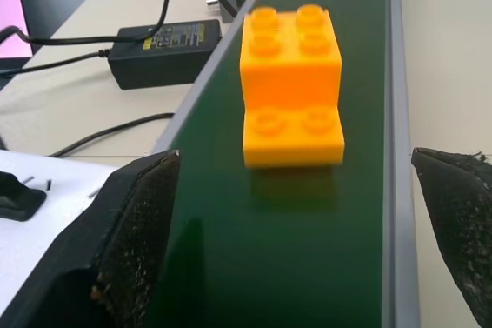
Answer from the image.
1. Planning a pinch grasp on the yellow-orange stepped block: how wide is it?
3.4 centimetres
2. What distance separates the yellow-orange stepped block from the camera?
12.0 centimetres
